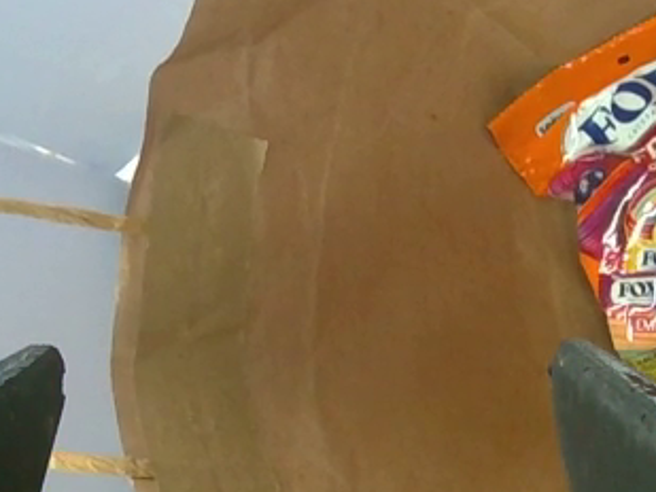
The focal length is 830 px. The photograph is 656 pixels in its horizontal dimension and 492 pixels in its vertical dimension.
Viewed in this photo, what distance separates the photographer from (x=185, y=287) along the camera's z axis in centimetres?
25.3

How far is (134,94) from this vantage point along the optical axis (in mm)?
628

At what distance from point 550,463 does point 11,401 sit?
0.26 m

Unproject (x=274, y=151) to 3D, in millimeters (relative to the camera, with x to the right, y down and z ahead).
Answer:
(-18, -32, 282)

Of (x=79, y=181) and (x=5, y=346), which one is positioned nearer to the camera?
(x=5, y=346)

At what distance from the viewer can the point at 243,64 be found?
0.883ft

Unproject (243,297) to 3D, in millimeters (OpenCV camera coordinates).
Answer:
(-27, 17, 266)

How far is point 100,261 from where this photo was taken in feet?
2.07

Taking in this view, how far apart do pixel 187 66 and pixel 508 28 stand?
0.552 ft

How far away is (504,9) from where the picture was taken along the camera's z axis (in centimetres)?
34.8

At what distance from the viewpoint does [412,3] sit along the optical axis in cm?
32.2

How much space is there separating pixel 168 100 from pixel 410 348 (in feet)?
0.42

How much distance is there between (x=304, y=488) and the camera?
248 millimetres

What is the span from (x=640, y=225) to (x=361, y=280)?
13.2 cm

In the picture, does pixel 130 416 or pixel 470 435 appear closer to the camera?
pixel 130 416

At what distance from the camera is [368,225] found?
1.028ft

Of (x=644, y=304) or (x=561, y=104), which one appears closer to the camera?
(x=644, y=304)
